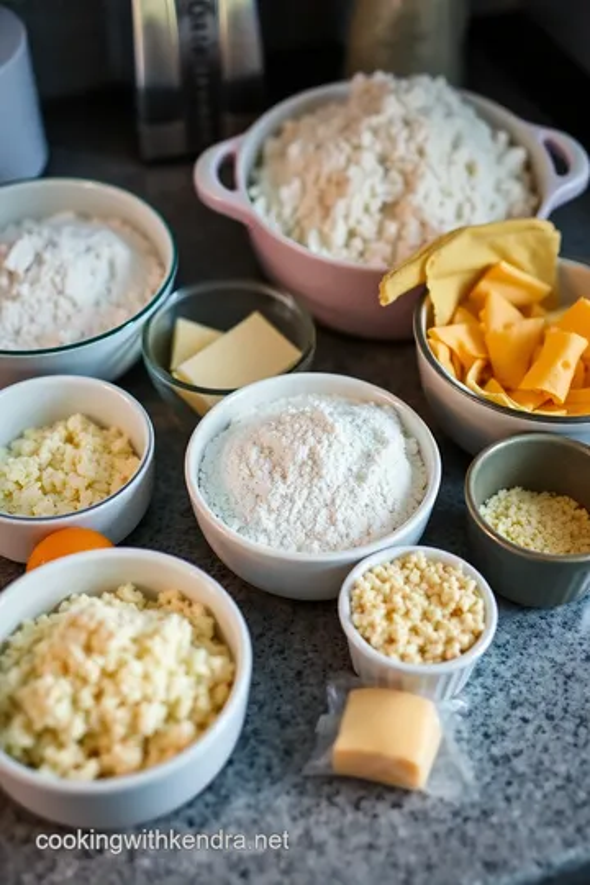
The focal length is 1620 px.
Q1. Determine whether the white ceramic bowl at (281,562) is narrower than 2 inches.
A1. no

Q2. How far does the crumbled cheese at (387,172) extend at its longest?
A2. 7.1 inches

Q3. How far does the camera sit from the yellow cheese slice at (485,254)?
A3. 39.5 inches

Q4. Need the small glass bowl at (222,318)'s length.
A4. 4.3 inches

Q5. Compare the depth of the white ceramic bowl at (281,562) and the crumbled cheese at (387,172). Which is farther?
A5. the crumbled cheese

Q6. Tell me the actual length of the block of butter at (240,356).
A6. 2.9 inches

